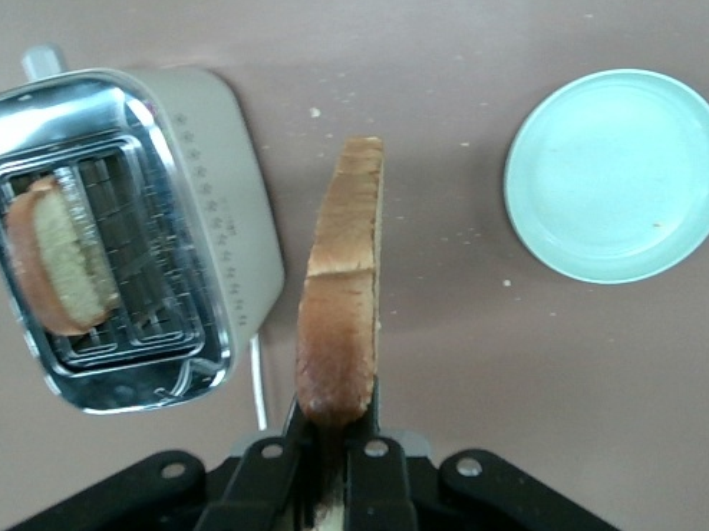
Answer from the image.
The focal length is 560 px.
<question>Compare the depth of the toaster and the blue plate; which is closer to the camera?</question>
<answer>The toaster</answer>
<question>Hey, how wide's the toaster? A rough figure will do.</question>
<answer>215mm</answer>
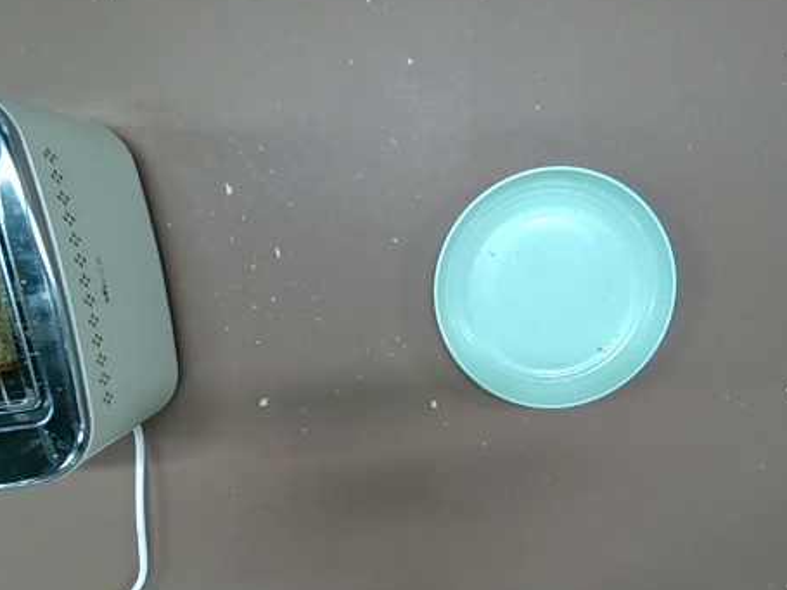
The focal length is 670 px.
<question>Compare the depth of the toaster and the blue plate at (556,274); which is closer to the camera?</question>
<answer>The toaster</answer>
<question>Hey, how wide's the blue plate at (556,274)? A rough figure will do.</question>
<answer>197mm</answer>
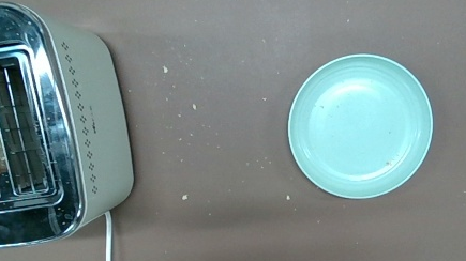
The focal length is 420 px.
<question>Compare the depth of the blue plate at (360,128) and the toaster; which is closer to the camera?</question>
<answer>The toaster</answer>
